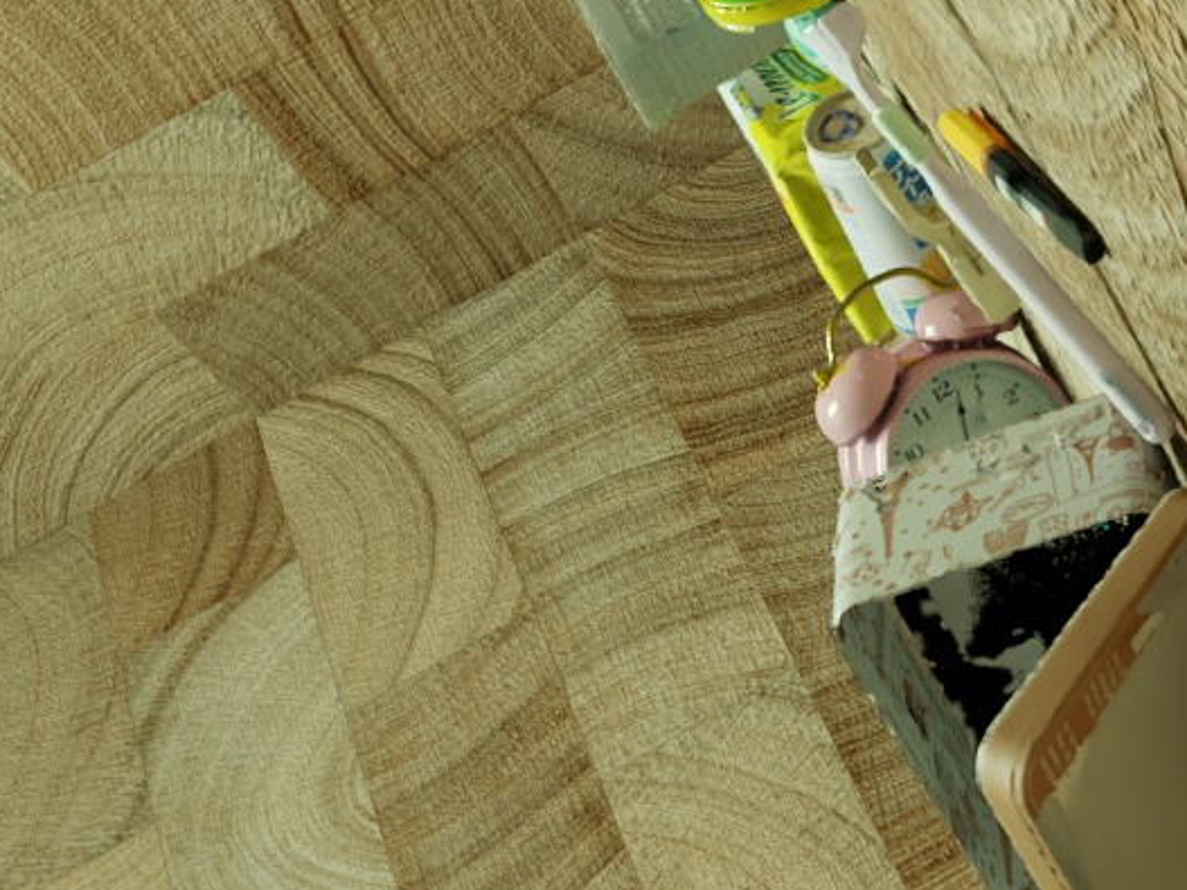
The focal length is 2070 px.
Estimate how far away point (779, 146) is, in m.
1.22
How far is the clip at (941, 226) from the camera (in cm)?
93.9
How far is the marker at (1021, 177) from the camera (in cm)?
72.0
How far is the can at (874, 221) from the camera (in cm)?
102.1
